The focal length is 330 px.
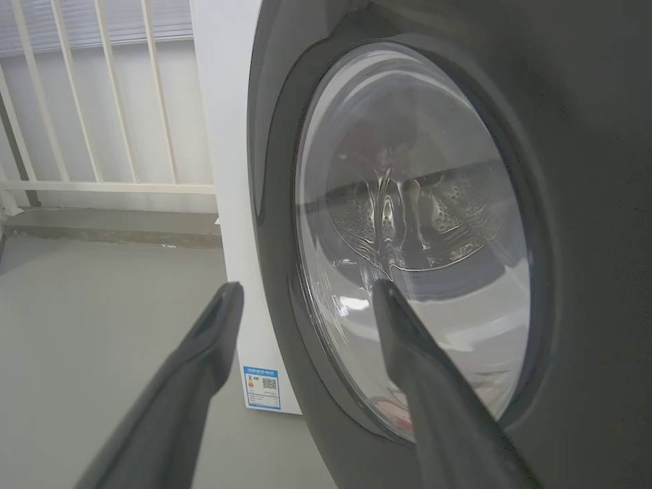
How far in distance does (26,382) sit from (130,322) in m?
0.246

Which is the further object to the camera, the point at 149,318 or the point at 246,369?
the point at 149,318

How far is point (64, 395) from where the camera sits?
0.656m

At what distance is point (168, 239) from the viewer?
1.249 meters

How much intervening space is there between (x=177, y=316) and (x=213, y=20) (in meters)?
0.738

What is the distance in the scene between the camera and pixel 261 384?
1.977 feet

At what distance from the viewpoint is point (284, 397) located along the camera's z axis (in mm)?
606

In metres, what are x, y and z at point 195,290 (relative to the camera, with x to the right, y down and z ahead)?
(-0.392, 0.140, 0.985)

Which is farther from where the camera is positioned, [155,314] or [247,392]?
[155,314]

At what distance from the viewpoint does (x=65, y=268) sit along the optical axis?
1.109 metres

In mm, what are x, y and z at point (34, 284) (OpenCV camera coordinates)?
(-955, 134, 1016)

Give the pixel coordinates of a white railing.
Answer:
(76, 102)

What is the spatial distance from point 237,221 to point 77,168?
1245mm

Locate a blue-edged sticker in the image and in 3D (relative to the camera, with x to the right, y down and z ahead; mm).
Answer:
(261, 388), at (-119, 263, 606)

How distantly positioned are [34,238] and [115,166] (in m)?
0.529

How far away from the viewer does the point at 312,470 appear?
1.805 ft

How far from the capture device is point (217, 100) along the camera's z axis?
1.310 feet

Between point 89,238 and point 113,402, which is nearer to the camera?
point 113,402

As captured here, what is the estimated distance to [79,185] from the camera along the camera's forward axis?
4.275 feet
